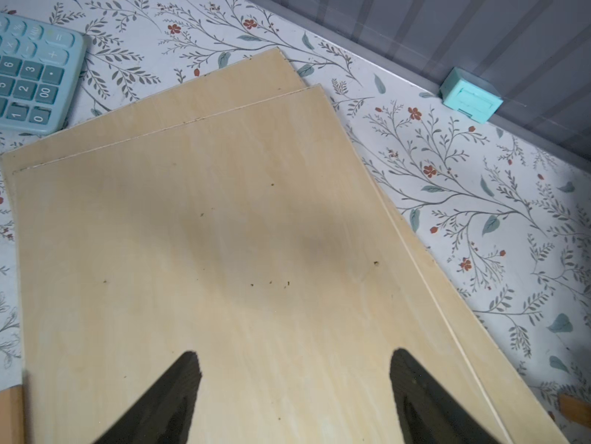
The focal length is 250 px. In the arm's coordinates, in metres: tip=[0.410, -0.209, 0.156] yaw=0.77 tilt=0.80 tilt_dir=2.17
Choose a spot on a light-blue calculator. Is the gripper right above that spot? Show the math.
Light-blue calculator: pixel (11, 60)
Spot straight below the gripper: (271, 337)
Gap right in the picture: about -0.256 m
Gap up in the picture: about 0.233 m
Picture right, in the arm's axes = (cos(yaw), sin(yaw)) = (cos(0.77), sin(0.77)) = (0.718, 0.696)
Picture up, in the arm's axes = (-sin(yaw), cos(yaw)) = (-0.696, 0.718)
Move = gap right * picture right + gap up * picture up = -0.256 * (0.718, 0.696) + 0.233 * (-0.696, 0.718) = (-0.346, -0.011) m
Goal = tip + move = (0.410, -0.209) + (-0.346, -0.011) = (0.064, -0.220) m
Distance to move = sqrt((-0.346)^2 + (-0.011)^2) = 0.346 m
Lined up (within 0.02 m)? 0.346 >= 0.02, so no
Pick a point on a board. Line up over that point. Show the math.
Board: pixel (260, 204)
Spot straight below the gripper: (271, 337)
Gap right in the picture: about -0.011 m
Gap up in the picture: about 0.099 m
Picture right, in the arm's axes = (cos(yaw), sin(yaw)) = (cos(0.77), sin(0.77)) = (0.718, 0.696)
Picture up, in the arm's axes = (-sin(yaw), cos(yaw)) = (-0.696, 0.718)
Move = gap right * picture right + gap up * picture up = -0.011 * (0.718, 0.696) + 0.099 * (-0.696, 0.718) = (-0.077, 0.063) m
Goal = tip + move = (0.410, -0.209) + (-0.077, 0.063) = (0.333, -0.146) m
Distance to move = sqrt((-0.077)^2 + 0.063^2) = 0.099 m
Lined up already (within 0.02 m)? 0.099 >= 0.02, so no
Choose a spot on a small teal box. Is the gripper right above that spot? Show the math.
Small teal box: pixel (469, 94)
Spot straight below the gripper: (271, 337)
Gap right in the picture: about 0.238 m
Gap up in the picture: about 0.251 m
Picture right, in the arm's axes = (cos(yaw), sin(yaw)) = (cos(0.77), sin(0.77)) = (0.718, 0.696)
Picture up, in the arm's axes = (-sin(yaw), cos(yaw)) = (-0.696, 0.718)
Move = gap right * picture right + gap up * picture up = 0.238 * (0.718, 0.696) + 0.251 * (-0.696, 0.718) = (-0.004, 0.346) m
Goal = tip + move = (0.410, -0.209) + (-0.004, 0.346) = (0.406, 0.137) m
Distance to move = sqrt((-0.004)^2 + 0.346^2) = 0.346 m
Lined up (within 0.02 m)? 0.346 >= 0.02, so no
